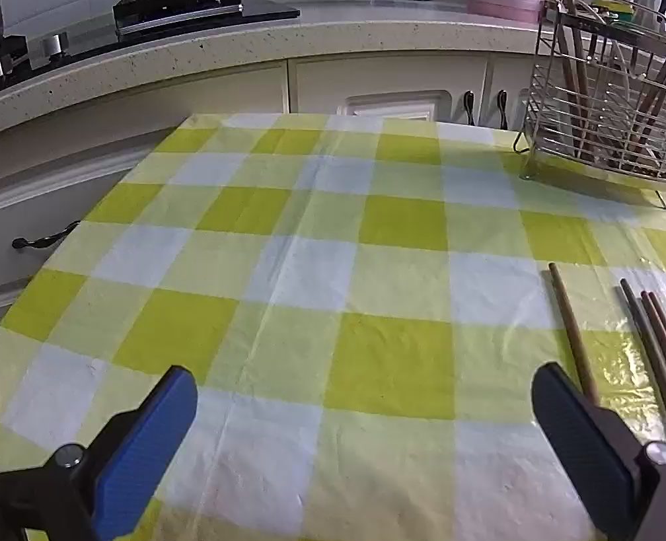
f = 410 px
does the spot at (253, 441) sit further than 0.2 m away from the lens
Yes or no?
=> No
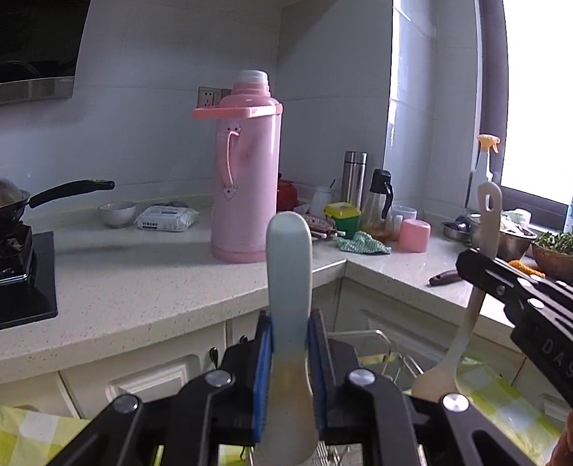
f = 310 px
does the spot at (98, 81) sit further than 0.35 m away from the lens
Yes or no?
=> Yes
